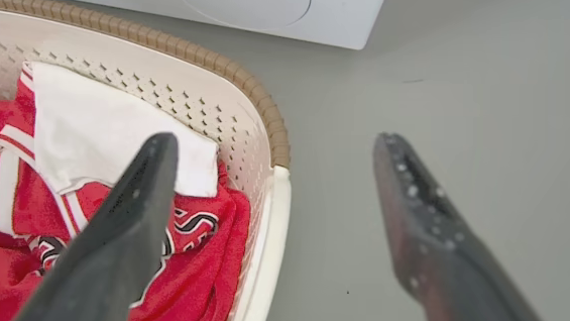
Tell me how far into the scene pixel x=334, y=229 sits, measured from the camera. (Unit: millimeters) 426 millimeters
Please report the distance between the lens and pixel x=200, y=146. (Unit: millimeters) 378 millimeters
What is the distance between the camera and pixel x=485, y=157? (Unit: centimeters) 45 centimeters
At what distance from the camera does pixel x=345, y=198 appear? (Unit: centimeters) 44 centimeters
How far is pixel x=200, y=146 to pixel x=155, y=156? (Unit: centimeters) 28 centimeters
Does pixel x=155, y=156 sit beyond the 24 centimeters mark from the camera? no
